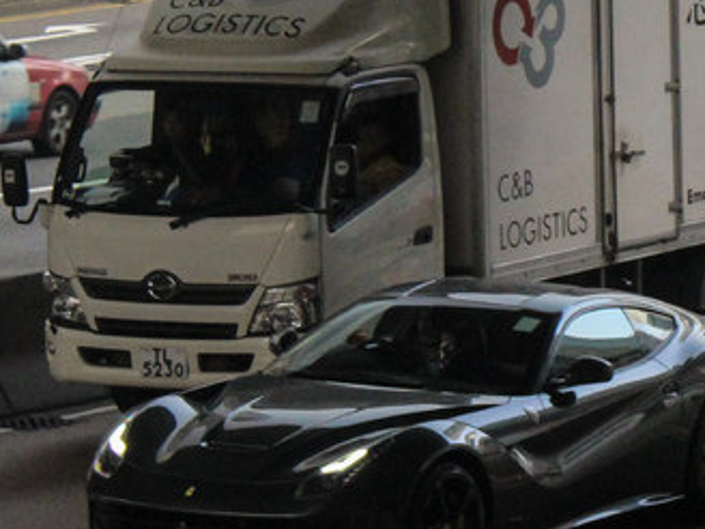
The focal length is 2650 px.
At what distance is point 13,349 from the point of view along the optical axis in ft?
56.2

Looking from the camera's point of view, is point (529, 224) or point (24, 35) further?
point (24, 35)

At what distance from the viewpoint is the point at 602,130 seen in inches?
660

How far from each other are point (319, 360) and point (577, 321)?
1285mm

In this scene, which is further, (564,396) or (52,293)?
(52,293)

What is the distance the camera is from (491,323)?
42.5 ft

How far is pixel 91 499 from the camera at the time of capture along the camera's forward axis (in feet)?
39.8

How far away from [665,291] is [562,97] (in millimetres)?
2407

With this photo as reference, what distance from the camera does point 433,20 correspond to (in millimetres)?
15420

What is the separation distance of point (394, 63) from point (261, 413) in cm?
356

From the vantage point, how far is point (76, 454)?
15.7 meters

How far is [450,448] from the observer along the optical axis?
38.8 ft

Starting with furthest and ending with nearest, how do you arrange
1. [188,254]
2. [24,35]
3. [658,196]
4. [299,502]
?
[24,35]
[658,196]
[188,254]
[299,502]

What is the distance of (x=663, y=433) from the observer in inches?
519

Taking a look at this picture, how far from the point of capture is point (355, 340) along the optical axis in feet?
43.0

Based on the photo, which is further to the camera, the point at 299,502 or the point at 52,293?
the point at 52,293

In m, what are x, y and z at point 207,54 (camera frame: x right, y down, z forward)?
(-0.83, -1.21, 15.23)

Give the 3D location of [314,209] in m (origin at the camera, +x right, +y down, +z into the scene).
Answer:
(-0.21, -0.30, 14.67)

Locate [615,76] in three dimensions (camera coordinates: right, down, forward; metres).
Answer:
(1.68, -1.20, 16.86)

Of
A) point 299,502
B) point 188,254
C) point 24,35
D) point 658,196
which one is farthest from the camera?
point 24,35

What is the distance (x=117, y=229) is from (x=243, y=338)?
100cm

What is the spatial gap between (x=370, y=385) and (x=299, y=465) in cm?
110

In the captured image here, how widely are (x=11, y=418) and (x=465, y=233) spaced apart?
3.29 meters
